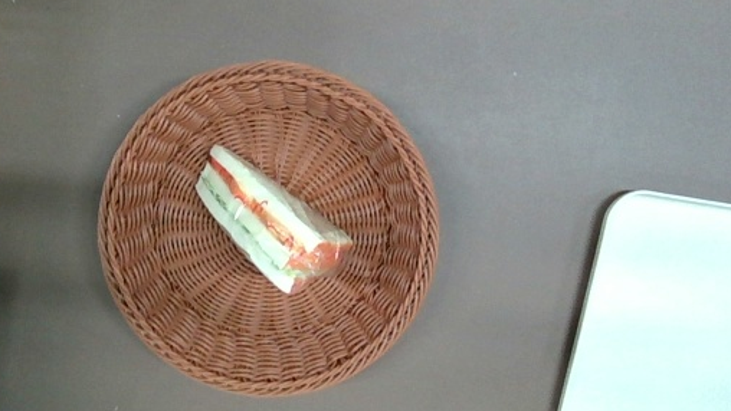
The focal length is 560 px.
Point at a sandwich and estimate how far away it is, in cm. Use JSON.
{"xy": [269, 222], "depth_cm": 43.0}
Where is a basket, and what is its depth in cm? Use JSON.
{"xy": [150, 293], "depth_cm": 51.2}
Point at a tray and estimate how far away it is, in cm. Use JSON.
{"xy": [675, 336], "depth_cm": 55.8}
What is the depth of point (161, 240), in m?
0.52
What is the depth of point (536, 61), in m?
0.52
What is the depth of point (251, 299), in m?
0.54
